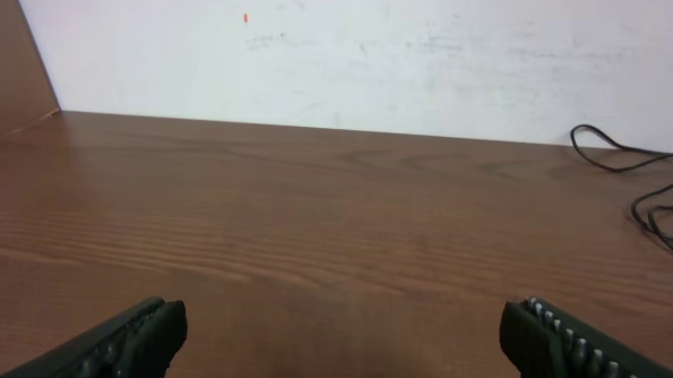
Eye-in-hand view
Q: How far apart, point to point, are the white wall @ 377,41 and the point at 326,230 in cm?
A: 31.3 centimetres
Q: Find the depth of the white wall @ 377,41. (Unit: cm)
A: 54.5 centimetres
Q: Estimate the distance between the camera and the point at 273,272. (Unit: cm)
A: 33.9 centimetres
